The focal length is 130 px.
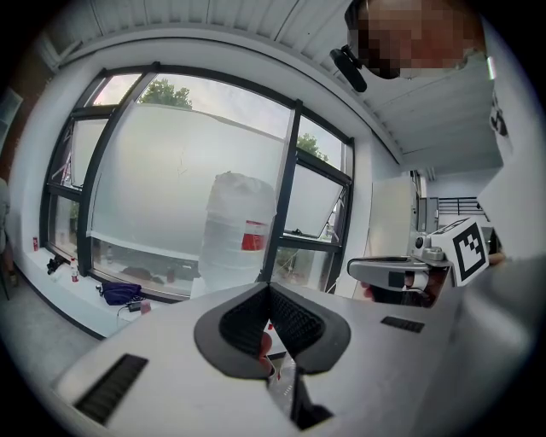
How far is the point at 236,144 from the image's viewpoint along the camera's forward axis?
992 millimetres

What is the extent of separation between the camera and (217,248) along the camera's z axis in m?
0.39

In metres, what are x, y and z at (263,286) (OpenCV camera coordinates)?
(-0.007, 0.055, 0.097)

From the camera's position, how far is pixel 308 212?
1315 millimetres

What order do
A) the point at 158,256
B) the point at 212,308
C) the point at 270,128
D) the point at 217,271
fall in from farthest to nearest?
1. the point at 270,128
2. the point at 158,256
3. the point at 217,271
4. the point at 212,308

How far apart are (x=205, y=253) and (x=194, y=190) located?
2.258ft

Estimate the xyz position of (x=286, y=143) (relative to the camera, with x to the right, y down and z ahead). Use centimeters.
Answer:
(13.5, -71.9, 113.6)

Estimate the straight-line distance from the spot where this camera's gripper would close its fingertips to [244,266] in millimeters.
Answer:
333

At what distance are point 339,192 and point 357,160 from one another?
1.692 ft

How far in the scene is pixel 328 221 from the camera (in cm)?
150.0

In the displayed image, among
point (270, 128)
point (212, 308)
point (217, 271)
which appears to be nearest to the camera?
point (212, 308)

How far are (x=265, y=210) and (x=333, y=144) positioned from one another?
161.9 cm

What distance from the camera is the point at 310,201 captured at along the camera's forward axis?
131.6cm

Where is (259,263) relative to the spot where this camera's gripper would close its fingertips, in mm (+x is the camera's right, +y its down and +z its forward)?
(-54, 114, 352)

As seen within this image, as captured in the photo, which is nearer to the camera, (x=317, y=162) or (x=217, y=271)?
(x=217, y=271)

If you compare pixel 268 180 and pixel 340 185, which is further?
pixel 340 185

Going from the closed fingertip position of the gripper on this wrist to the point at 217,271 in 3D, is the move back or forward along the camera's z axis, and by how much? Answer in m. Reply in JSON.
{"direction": "forward", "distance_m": 0.277}

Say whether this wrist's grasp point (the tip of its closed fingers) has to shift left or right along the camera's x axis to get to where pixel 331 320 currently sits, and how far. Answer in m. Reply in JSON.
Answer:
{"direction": "right", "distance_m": 0.021}

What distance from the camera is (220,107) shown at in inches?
36.04

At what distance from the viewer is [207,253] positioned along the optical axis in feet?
1.29

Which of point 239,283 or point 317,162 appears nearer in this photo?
point 239,283

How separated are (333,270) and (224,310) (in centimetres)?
163.5

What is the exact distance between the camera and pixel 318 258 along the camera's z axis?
1.45 meters

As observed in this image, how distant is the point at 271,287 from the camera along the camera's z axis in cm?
9.7

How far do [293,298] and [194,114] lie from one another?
1397 millimetres

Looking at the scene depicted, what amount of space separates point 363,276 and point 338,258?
4.806 feet

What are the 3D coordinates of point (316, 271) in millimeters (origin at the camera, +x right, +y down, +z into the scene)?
(534, 653, 1458)
